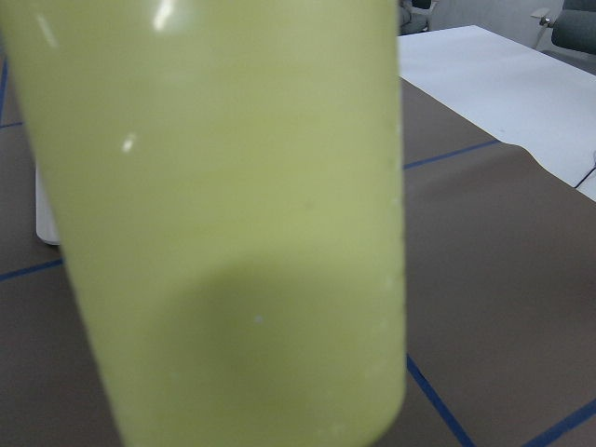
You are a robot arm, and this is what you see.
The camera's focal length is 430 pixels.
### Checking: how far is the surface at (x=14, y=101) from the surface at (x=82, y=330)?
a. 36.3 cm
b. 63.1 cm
b. 63.1 cm

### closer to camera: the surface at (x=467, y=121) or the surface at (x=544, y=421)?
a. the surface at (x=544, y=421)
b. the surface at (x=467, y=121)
a. the surface at (x=544, y=421)

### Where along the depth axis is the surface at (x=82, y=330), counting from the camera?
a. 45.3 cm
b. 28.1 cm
a. 45.3 cm

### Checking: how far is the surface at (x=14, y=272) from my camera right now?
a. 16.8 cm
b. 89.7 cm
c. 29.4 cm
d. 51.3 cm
d. 51.3 cm

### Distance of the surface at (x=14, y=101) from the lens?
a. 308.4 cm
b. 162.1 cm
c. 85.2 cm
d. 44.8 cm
c. 85.2 cm

